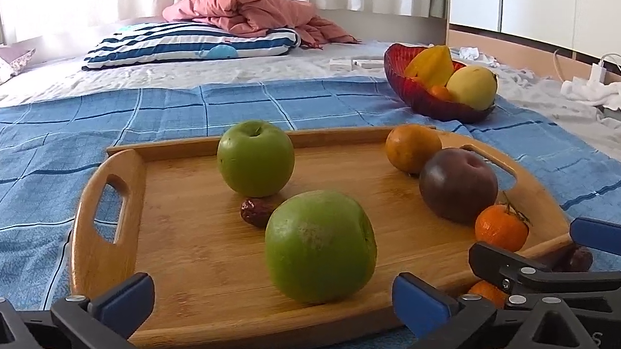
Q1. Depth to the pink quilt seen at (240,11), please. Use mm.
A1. 1098 mm.

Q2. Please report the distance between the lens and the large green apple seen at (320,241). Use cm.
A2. 16.6 cm.

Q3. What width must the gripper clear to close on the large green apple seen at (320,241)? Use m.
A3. 0.056 m.

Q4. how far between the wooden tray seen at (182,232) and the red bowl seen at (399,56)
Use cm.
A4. 56.6 cm.

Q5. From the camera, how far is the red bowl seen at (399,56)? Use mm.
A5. 643 mm.

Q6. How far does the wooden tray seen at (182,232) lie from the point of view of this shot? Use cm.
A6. 25.3 cm.

